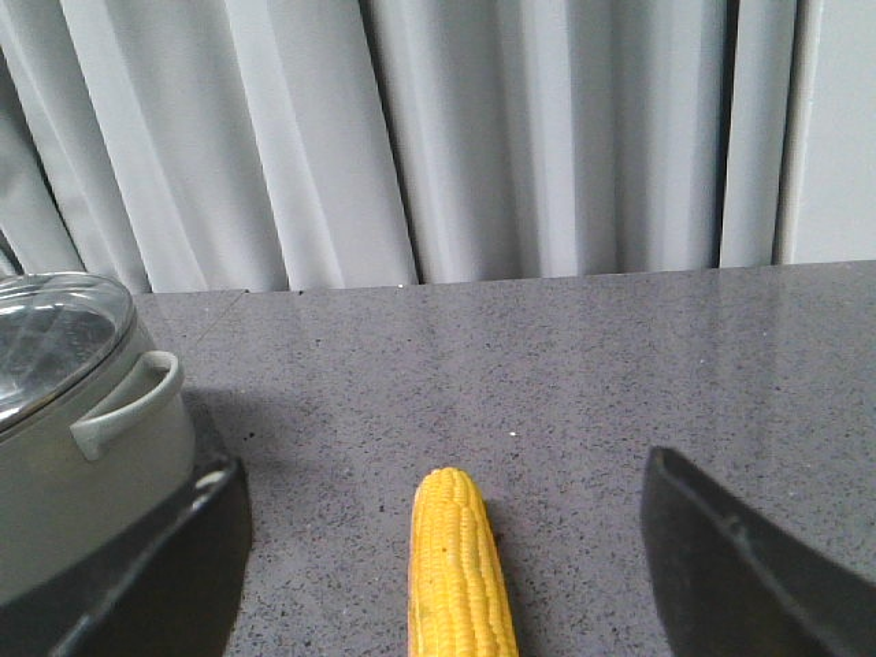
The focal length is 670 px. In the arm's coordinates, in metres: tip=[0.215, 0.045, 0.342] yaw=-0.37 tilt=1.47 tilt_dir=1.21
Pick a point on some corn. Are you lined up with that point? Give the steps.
Corn: at (457, 608)
Where the gripper would land, going straight down: below the image
Gap right in the image: about -0.023 m
Gap up in the image: about 0.124 m
Image right, in the arm's axes = (cos(yaw), sin(yaw)) = (cos(-0.37), sin(-0.37)) = (0.932, -0.362)
Image up, in the arm's axes = (-sin(yaw), cos(yaw)) = (0.362, 0.932)
Move = gap right * image right + gap up * image up = -0.023 * (0.932, -0.362) + 0.124 * (0.362, 0.932) = (0.023, 0.124) m
Goal = tip + move = (0.215, 0.045) + (0.023, 0.124) = (0.238, 0.169) m
Distance to move = sqrt(0.023^2 + 0.124^2) = 0.126 m
Lined up (within 0.02 m)? 0.126 >= 0.02, so no
